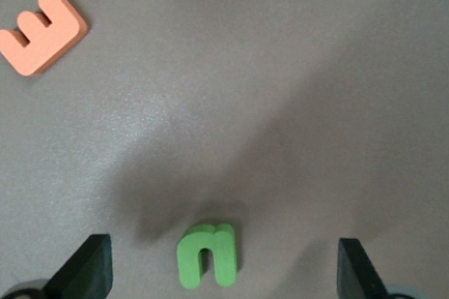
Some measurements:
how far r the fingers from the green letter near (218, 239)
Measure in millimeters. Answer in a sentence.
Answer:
The green letter near (218, 239) sits 10 mm from the gripper's fingertips.
